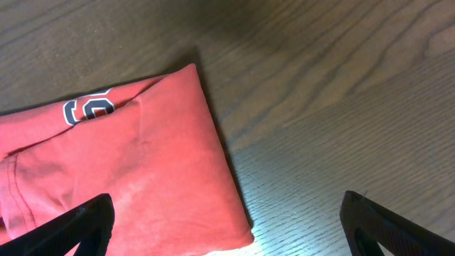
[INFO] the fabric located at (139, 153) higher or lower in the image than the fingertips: higher
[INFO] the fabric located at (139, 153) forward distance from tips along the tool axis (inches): 3.9
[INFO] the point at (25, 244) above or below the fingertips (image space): below
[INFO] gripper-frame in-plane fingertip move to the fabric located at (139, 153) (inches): 2.9 to the left; 1.2 down
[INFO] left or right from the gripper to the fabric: left
